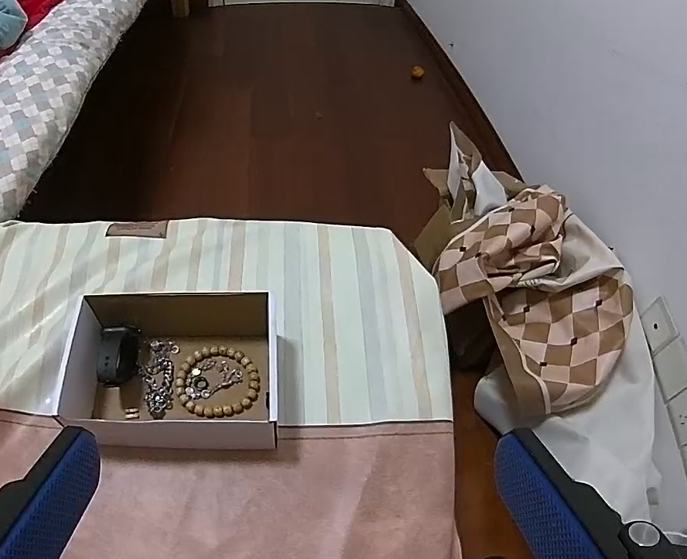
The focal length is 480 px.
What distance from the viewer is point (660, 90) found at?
67.6 centimetres

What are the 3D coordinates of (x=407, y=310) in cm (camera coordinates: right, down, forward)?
(6.6, 3.2, 49.2)

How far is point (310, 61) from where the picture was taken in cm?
172.4

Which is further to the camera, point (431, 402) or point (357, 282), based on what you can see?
point (357, 282)

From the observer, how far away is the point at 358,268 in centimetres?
52.0

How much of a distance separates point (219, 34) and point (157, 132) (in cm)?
77.2

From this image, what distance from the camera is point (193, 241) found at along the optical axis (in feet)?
1.709

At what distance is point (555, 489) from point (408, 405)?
1.174ft

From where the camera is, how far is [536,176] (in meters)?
1.185

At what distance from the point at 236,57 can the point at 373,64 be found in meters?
0.539

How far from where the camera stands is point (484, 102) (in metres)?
1.454

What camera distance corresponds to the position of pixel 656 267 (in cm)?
75.1

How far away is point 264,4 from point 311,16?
11.09 inches

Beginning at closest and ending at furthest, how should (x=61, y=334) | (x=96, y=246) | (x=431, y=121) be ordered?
(x=61, y=334) < (x=96, y=246) < (x=431, y=121)

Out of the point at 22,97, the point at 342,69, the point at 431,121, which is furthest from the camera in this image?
the point at 342,69

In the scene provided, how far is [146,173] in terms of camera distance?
1.248m

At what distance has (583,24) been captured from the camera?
0.858 meters

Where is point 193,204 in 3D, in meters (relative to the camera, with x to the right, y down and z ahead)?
(-0.390, -0.200, 1.194)

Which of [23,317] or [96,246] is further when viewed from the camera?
[96,246]

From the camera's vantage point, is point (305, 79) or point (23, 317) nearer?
point (23, 317)

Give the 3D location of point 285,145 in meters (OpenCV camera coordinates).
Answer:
(-0.166, -0.397, 1.374)

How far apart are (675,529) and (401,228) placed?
94.8 centimetres

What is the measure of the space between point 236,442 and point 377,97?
1462 millimetres
